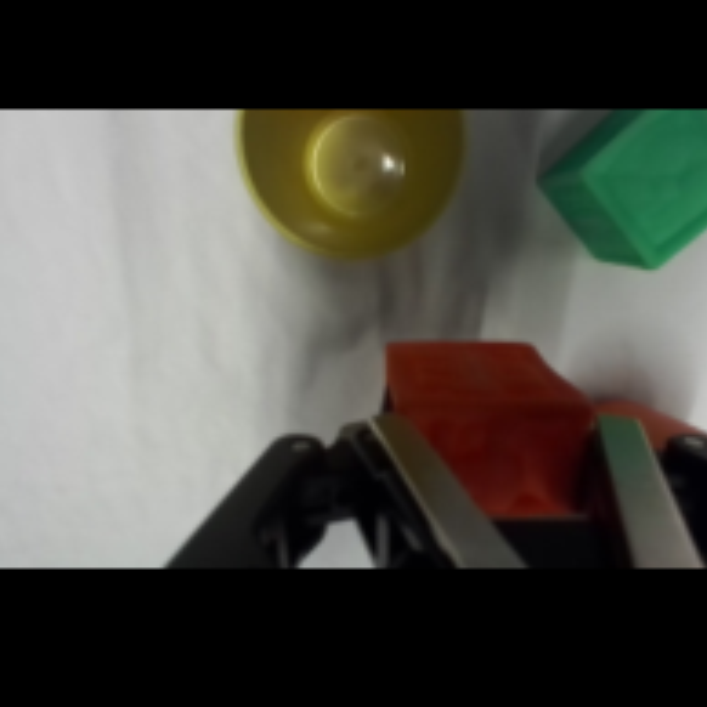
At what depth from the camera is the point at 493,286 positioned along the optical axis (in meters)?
0.240

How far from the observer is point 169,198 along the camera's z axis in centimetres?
23.6

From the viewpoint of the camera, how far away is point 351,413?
26.5 cm

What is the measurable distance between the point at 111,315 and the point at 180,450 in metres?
0.089

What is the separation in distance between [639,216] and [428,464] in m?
0.158

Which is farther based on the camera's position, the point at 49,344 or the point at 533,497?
the point at 49,344

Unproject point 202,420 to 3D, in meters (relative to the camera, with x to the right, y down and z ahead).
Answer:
(-0.090, 0.040, 0.271)

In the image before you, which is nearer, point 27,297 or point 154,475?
point 27,297

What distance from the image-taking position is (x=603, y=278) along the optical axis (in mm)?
236

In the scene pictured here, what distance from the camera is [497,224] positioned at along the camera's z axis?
23.1 cm

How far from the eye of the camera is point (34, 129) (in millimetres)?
230

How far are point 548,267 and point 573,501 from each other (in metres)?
0.155

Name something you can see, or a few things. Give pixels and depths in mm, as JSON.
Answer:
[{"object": "green cube", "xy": [650, 180], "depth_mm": 175}, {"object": "red cube", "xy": [482, 424], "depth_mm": 114}, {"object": "yellow cup", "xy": [351, 176], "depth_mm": 226}]

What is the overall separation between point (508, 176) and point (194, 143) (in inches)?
6.39

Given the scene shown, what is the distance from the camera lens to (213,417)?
27.0 centimetres

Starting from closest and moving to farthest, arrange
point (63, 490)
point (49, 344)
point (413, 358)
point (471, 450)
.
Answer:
point (471, 450), point (413, 358), point (49, 344), point (63, 490)

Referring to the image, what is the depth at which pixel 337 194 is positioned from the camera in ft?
0.751

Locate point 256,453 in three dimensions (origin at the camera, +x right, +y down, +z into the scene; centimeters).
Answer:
(-5.9, 6.2, 27.5)
